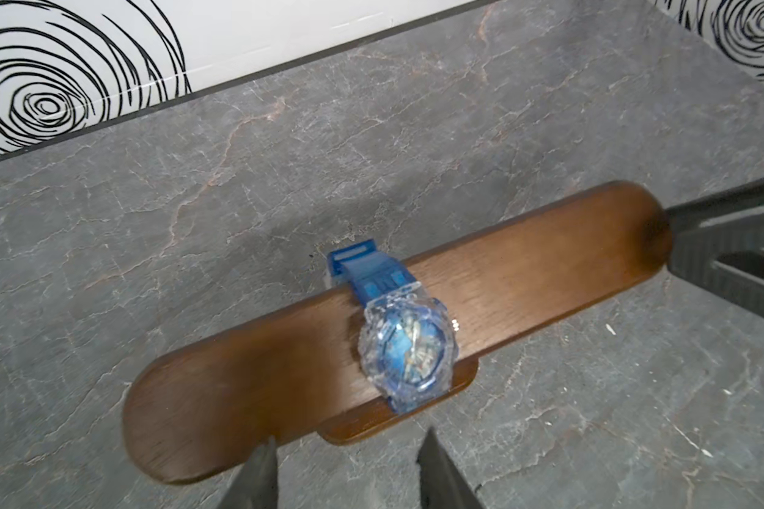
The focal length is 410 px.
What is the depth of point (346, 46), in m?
0.507
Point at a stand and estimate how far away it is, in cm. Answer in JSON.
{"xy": [239, 399], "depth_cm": 15.7}
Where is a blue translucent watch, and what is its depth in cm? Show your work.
Position in the image: (407, 352)
Endpoints: (359, 336), (445, 307)
Span in pixels = √((445 − 359)² + (336 − 307)²) = 91 px
Actual span ≈ 3.4 cm
Depth = focal length × actual span ÷ span in pixels = 410 × 3.4 ÷ 91 = 15.3 cm
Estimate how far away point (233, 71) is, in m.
0.497
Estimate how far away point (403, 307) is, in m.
0.154
